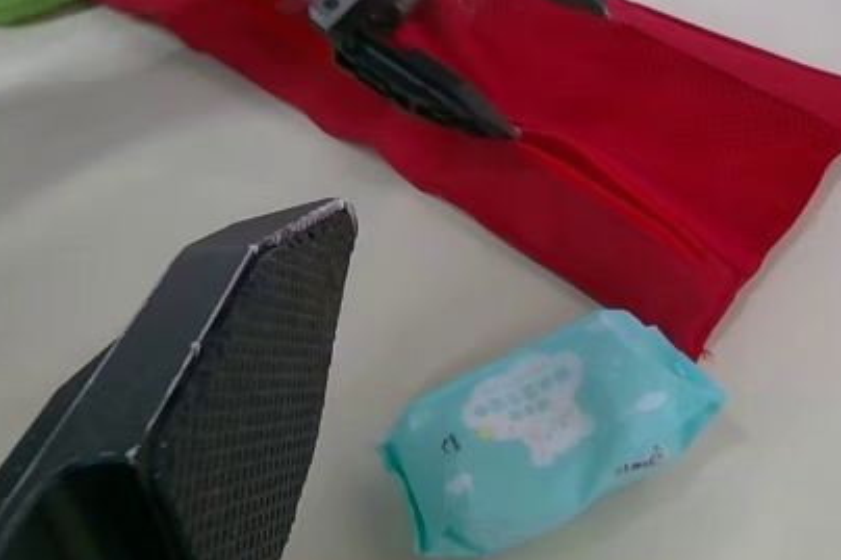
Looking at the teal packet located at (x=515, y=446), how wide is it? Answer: The teal packet located at (x=515, y=446): about 5.0 cm.
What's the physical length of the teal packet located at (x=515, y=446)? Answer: 9.4 cm, roughly.
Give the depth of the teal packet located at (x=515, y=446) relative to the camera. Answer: 23.5 cm, roughly.
